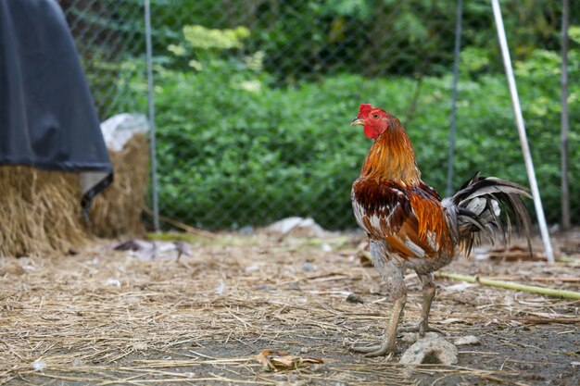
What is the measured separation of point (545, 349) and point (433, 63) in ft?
20.2

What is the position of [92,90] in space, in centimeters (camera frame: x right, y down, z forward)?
(-176, -91, 544)

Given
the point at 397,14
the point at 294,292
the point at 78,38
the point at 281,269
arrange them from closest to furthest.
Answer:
the point at 294,292 → the point at 281,269 → the point at 78,38 → the point at 397,14

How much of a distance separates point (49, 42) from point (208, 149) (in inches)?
93.5

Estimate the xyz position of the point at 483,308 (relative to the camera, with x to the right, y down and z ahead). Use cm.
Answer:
(93, 56, 295)

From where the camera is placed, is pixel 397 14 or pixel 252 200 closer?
pixel 252 200

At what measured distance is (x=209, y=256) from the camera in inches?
176

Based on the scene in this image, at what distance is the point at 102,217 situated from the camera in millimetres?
5191

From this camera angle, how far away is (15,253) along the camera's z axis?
159 inches

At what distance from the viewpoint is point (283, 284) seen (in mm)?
3494

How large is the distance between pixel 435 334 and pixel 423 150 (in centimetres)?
412

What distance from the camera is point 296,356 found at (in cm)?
211

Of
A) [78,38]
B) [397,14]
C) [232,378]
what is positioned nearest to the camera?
[232,378]

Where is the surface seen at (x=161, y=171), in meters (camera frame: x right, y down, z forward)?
(-1.28, -0.21, 6.09)

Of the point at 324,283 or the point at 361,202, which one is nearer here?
the point at 361,202

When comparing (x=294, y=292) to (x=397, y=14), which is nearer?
(x=294, y=292)

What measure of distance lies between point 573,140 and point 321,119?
2.55 metres

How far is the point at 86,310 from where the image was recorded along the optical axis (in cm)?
281

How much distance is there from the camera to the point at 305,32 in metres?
7.38

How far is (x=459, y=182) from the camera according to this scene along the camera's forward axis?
20.4ft

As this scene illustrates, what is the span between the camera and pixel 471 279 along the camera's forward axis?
11.3 ft

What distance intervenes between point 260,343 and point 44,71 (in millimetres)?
2583

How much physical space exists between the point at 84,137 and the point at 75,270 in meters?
0.92
